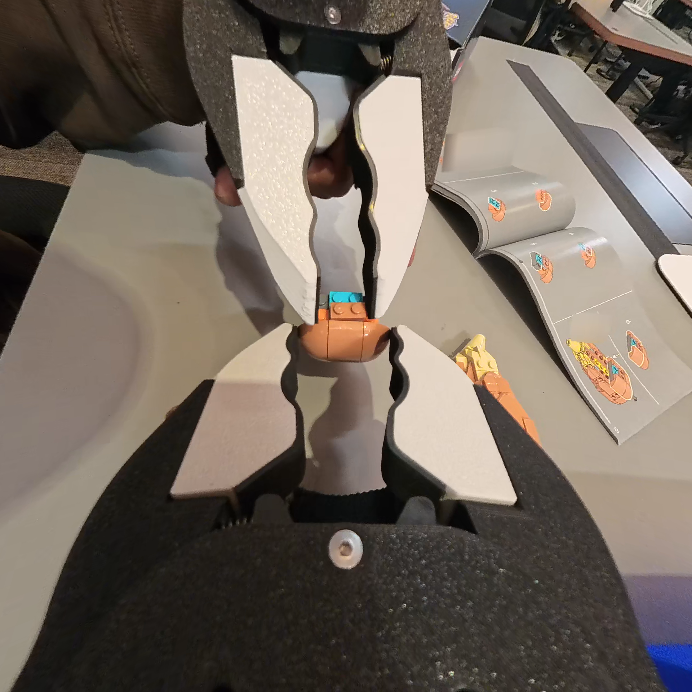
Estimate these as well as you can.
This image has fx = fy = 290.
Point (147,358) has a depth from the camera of 172 mm.
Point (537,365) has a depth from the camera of 228 mm.
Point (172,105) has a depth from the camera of 187 mm.
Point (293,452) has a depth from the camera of 71 mm.
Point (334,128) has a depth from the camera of 132 mm.
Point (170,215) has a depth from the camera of 222 mm.
